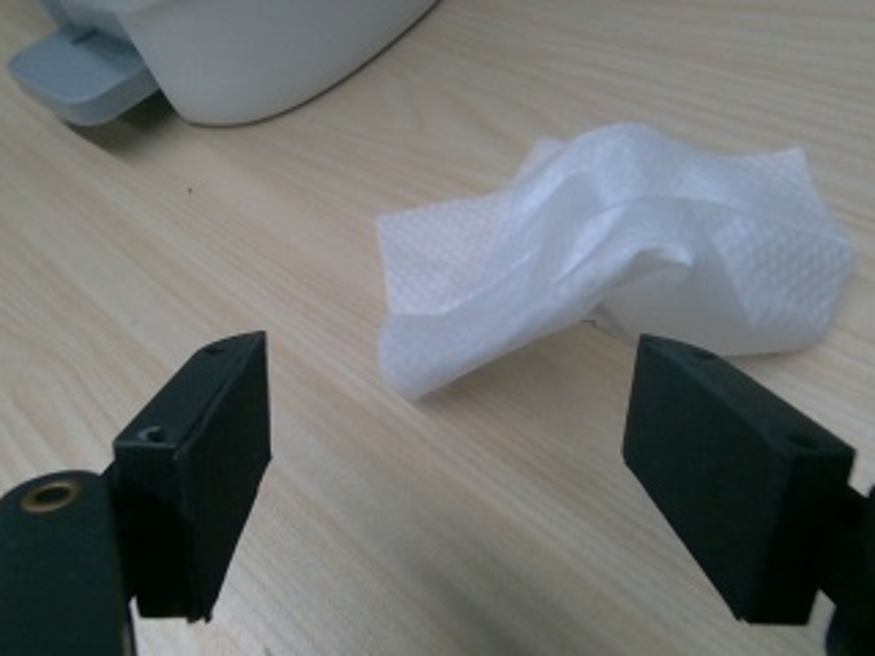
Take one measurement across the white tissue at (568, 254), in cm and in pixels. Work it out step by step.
True span ≈ 13.1 cm
Edges: (386, 278), (834, 221)
Span in the image = sqrt((834 - 386)^2 + (278 - 221)^2) = 452 px
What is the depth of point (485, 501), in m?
0.145
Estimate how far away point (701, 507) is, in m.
0.080
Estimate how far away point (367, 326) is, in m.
0.180
